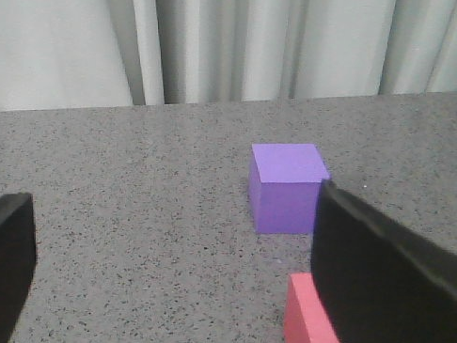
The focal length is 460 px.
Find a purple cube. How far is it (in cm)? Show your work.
Pixel: (289, 172)
Endpoints: (289, 144), (289, 232)
Size in the image = 232 - 144 = 88 px
True size: about 8.2 cm
Depth = focal length * true size / size in the image = 460 * 8.2 / 88 = 42.9 cm
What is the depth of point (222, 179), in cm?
49.6
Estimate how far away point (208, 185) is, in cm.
48.9
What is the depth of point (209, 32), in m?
0.623
